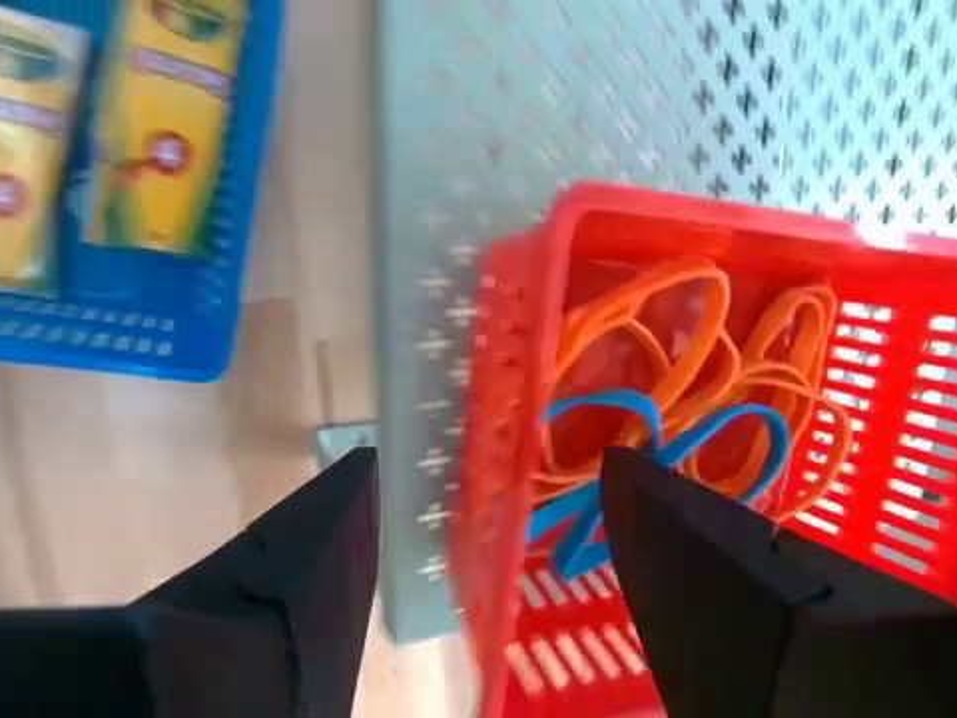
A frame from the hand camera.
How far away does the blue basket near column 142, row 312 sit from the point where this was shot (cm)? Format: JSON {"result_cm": 23.7}
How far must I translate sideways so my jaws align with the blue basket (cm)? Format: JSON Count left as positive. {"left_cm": 12.1}
